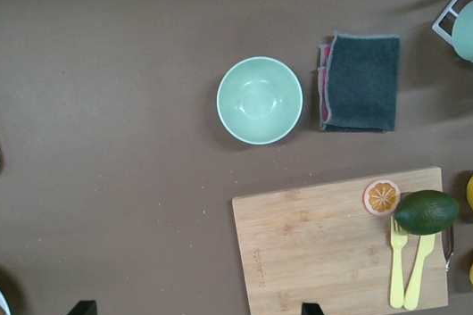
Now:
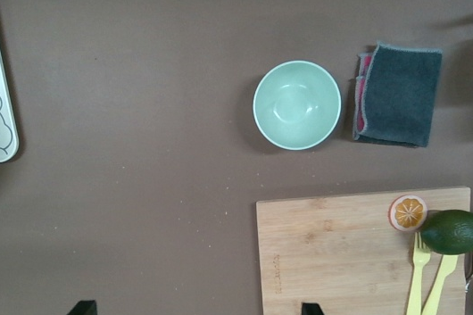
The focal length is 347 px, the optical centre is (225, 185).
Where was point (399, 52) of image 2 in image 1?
[357, 40]
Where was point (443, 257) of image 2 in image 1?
[421, 238]
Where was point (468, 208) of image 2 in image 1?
[440, 188]
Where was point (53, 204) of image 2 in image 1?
[36, 217]
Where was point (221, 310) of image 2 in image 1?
[208, 307]
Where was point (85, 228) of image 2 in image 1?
[68, 238]
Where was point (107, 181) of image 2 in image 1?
[85, 190]
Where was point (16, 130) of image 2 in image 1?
out of view
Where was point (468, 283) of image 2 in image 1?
[448, 262]
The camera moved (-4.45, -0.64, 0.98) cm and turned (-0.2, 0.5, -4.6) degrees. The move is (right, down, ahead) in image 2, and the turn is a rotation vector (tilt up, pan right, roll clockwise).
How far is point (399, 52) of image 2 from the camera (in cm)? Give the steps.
Match in image 1: (357, 40)
Lens distortion: small
With the camera's turn undone = (357, 40) rotated by (0.2, -0.5, 4.6) degrees = (365, 50)
Parallax in x = 365 - 399 = -34 px
Pixels from centre = 365 - 225 = 140 px
Depth = (focal length * move right - pixels from centre * move ahead) / parallax = (347 * (-4.45) - 140 * 0.98) / (-34) = (-1544.15 - 137.2) / (-34) = -1681.35 / (-34) = 49.5 cm
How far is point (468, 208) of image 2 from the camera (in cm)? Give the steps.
Match in image 1: (440, 188)
Lens distortion: small
With the camera's turn undone = (440, 188) rotated by (0.2, -0.5, 4.6) degrees = (435, 204)
Parallax in x = 435 - 468 = -33 px
Pixels from centre = 435 - 225 = 210 px
Depth = (focal length * move right - pixels from centre * move ahead) / parallax = (347 * (-4.45) - 210 * 0.98) / (-33) = (-1544.15 - 205.8) / (-33) = -1749.95 / (-33) = 53.0 cm
